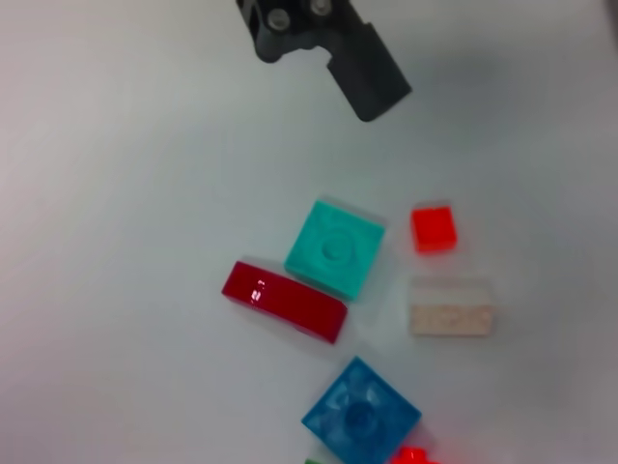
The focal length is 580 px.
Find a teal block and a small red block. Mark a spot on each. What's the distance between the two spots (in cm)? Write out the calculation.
Teal block: pixel (331, 256), depth ≈ 23.5 cm
Small red block: pixel (319, 314), depth ≈ 22.7 cm
Gap in the image plane ≈ 2.3 cm
Depth gap = 23.5 - 22.7 = 0.8 cm
Straight-line distance = √(gap in the image plane² + depth gap²) = √(2.3² + 0.8²) = 2.4 cm
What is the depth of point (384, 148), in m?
0.261
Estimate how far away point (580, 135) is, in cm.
25.8
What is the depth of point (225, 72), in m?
0.280
